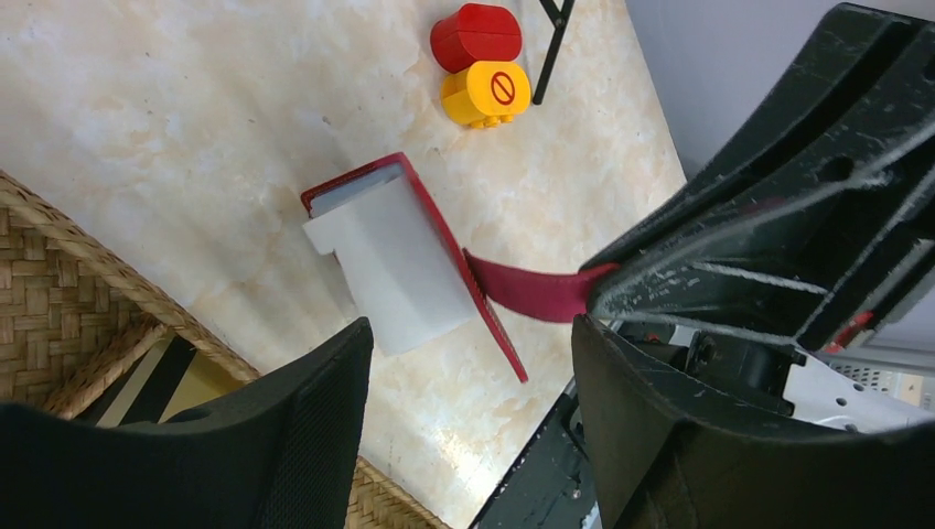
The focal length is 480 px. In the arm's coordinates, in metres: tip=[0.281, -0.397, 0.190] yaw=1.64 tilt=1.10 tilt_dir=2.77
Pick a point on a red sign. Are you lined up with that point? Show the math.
Red sign: at (501, 82)
Where the gripper would land if lowered vertically: (289, 312)
Error right in the picture ≈ 0.133 m
Error up in the picture ≈ 0.165 m
Picture right, in the arm's axes = (cos(yaw), sin(yaw)) = (cos(1.64), sin(1.64)) = (-0.069, 0.998)
Picture up, in the arm's axes = (-sin(yaw), cos(yaw)) = (-0.998, -0.069)
Move = error right * picture right + error up * picture up = 0.133 * (-0.069, 0.998) + 0.165 * (-0.998, -0.069) = (-0.174, 0.121) m
Goal = tip + move = (0.281, -0.397) + (-0.174, 0.121) = (0.107, -0.276) m
Distance to move = sqrt((-0.174)^2 + 0.121^2) = 0.212 m
Lined up (within 0.02 m)? 0.212 >= 0.02, so no
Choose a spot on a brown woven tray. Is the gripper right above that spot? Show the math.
Brown woven tray: at (86, 314)
Where the gripper would land if lowered vertically: (289, 312)
Error right in the picture ≈ -0.094 m
Error up in the picture ≈ 0.001 m
Picture right, in the arm's axes = (cos(yaw), sin(yaw)) = (cos(1.64), sin(1.64)) = (-0.069, 0.998)
Picture up, in the arm's axes = (-sin(yaw), cos(yaw)) = (-0.998, -0.069)
Move = error right * picture right + error up * picture up = -0.094 * (-0.069, 0.998) + 0.001 * (-0.998, -0.069) = (0.005, -0.094) m
Goal = tip + move = (0.281, -0.397) + (0.005, -0.094) = (0.286, -0.491) m
Distance to move = sqrt(0.005^2 + (-0.094)^2) = 0.094 m
Lined up (within 0.02 m)? 0.094 >= 0.02, so no
